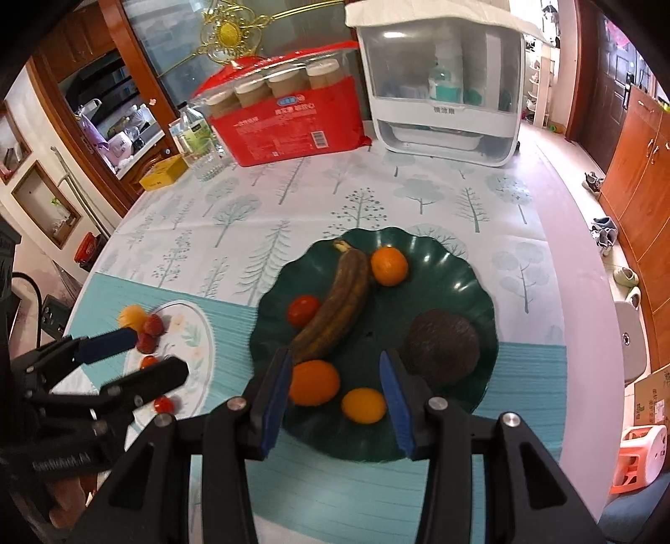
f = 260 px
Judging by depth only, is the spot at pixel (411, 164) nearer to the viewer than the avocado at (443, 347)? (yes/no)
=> no
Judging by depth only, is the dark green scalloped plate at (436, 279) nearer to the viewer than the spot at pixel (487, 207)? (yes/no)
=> yes
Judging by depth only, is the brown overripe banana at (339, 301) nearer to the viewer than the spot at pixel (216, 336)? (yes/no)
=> yes
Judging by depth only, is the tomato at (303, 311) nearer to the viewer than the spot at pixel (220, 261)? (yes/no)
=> yes
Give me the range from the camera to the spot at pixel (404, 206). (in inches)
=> I'd say 13.1 in.
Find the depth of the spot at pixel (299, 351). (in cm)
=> 22.3 cm or so.
